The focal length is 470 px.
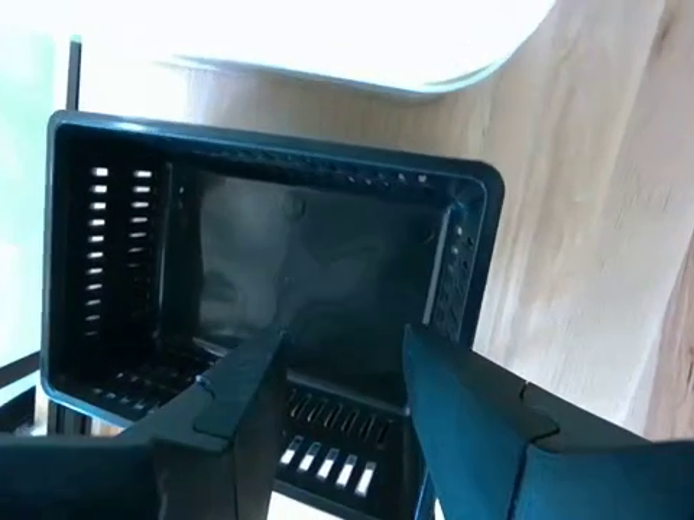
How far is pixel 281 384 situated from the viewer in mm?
87

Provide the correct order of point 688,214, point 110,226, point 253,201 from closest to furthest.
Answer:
point 110,226, point 253,201, point 688,214

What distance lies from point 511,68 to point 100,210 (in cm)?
20.6

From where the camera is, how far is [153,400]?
0.597 feet

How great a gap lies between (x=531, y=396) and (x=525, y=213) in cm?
19.6

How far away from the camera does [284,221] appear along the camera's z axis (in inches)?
8.73

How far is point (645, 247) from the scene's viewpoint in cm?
24.6

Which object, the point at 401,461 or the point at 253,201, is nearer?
the point at 401,461

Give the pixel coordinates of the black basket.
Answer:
[279, 246]

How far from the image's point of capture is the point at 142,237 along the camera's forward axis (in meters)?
0.220

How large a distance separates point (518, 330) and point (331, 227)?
4.75 inches

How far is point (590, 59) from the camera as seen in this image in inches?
9.25

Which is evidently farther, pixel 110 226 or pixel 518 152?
pixel 518 152

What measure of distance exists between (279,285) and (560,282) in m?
0.147

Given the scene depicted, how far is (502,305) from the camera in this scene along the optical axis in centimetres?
26.1

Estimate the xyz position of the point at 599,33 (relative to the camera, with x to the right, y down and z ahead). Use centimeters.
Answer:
(12.0, -10.8, 23.3)

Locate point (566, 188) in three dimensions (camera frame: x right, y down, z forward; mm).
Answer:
(111, -36, 246)

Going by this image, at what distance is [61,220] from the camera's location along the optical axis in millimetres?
174
